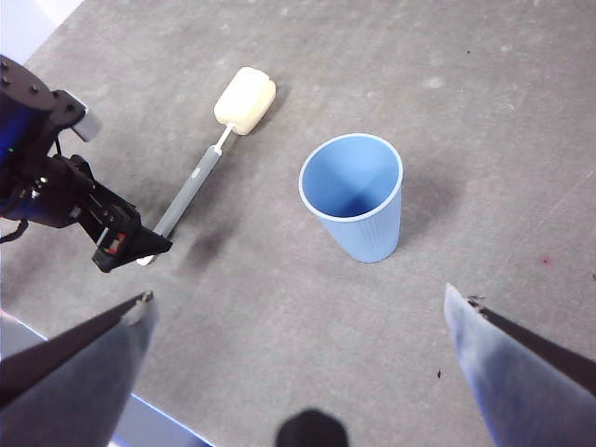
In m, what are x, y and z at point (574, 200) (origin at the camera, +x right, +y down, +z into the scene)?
(0.239, -0.019, 0.376)

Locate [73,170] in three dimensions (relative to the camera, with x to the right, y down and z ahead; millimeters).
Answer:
(-201, -44, 365)

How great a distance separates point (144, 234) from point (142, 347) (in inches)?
11.72

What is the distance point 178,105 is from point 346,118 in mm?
259

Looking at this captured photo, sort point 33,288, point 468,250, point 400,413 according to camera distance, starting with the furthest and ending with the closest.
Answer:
point 33,288 > point 468,250 > point 400,413

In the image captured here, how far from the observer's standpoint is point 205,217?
19.33 inches

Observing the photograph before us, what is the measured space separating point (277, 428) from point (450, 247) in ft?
0.724

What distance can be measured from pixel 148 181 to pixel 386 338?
0.363 meters

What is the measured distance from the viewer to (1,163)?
31.0 cm

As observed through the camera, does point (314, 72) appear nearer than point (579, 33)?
No

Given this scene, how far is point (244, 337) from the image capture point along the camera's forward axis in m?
0.403

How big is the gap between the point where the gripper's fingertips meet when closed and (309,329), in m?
0.266

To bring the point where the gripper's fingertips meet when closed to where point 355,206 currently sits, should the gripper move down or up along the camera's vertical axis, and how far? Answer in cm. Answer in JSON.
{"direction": "up", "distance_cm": 4.2}

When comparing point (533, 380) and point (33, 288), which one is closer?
point (533, 380)

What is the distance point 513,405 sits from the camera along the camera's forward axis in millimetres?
100

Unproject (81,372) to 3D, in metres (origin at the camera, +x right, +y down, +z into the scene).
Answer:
(-0.048, 0.032, 0.090)

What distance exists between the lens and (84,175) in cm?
38.1

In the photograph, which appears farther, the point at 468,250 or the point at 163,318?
the point at 163,318

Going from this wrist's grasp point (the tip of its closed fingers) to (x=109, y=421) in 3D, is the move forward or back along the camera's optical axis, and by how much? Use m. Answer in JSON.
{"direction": "back", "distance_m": 0.031}

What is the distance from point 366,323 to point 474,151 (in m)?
0.209

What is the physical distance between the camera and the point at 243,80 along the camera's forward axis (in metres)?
0.512

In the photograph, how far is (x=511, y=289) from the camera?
355 mm

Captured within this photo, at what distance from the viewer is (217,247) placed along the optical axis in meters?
0.465

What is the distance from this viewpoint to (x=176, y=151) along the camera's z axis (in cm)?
56.0

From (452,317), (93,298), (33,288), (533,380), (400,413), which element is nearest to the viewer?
(533,380)

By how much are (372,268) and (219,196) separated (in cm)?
20.9

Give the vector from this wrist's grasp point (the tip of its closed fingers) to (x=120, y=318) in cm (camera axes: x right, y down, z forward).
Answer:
(-4.7, -0.2, -2.7)
